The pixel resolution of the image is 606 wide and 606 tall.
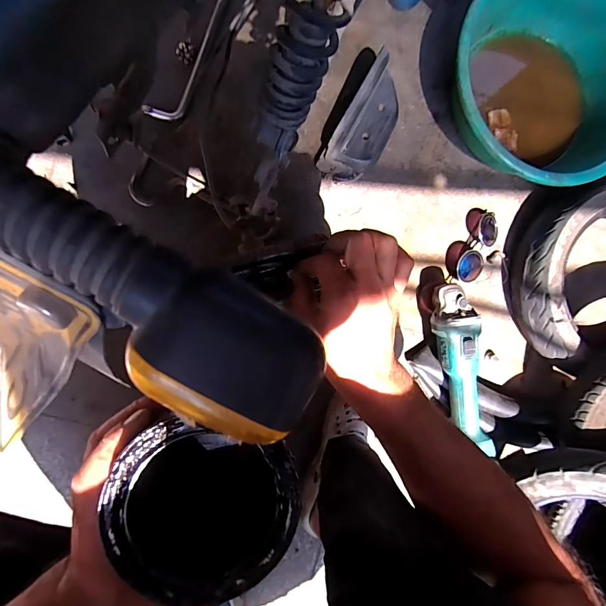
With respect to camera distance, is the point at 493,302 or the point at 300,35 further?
the point at 493,302

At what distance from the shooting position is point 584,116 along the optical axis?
2.222ft

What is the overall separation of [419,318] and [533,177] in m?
0.288

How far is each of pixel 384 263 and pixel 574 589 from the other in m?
0.301

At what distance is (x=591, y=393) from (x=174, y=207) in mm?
746

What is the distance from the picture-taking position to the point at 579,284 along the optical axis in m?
0.726

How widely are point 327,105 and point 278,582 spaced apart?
0.845 m

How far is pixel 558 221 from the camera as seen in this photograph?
61.8 cm

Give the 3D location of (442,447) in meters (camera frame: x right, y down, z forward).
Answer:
(0.125, 0.129, 0.322)

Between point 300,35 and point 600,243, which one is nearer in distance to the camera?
point 300,35

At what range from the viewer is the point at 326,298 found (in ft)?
0.992

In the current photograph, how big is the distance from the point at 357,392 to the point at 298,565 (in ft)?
1.669

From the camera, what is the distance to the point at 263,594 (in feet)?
2.106

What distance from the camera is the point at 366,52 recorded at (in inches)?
25.35

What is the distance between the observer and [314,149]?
0.637 meters

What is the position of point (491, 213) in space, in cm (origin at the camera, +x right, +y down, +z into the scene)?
(34.6, -16.4, 66.1)

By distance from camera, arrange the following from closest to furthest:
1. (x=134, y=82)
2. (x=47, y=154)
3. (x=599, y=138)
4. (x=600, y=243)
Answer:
(x=134, y=82) → (x=47, y=154) → (x=599, y=138) → (x=600, y=243)

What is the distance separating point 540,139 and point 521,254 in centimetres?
24.4

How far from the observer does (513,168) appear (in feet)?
1.876

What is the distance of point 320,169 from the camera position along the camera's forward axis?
63.2 cm

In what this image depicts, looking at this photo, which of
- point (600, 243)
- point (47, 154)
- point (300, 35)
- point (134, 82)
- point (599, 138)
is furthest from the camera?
point (600, 243)

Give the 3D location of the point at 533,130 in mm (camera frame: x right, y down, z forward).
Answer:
(450, -337, 706)

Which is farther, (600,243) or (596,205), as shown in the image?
(600,243)
